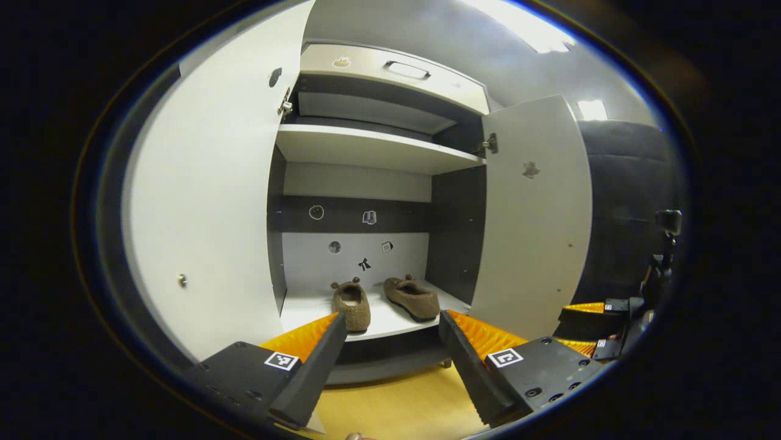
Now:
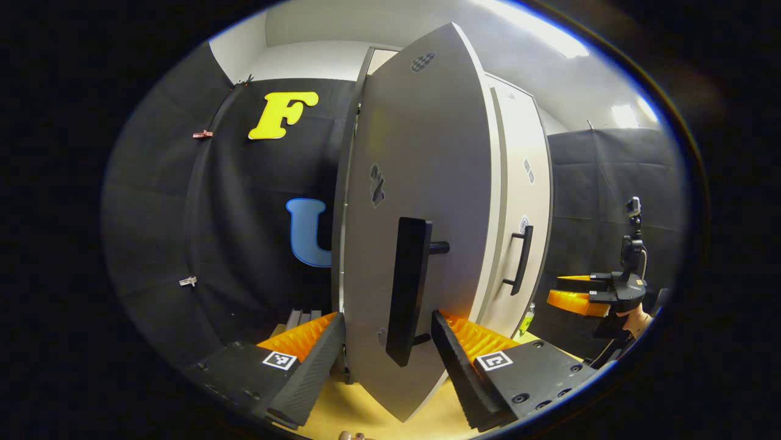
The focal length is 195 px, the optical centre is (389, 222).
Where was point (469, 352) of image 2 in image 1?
on the gripper
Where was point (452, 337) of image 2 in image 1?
on the gripper
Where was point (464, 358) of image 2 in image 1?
on the gripper
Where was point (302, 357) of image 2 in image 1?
on the gripper
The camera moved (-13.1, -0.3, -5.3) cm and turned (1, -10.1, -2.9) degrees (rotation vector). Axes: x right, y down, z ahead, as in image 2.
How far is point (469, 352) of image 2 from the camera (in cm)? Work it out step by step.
Same point in image 1: it moves with the camera, so can't triangulate
Estimated depth ≈ 7.3 cm
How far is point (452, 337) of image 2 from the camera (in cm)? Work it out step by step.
Same point in image 1: it moves with the camera, so can't triangulate
Estimated depth ≈ 9.3 cm
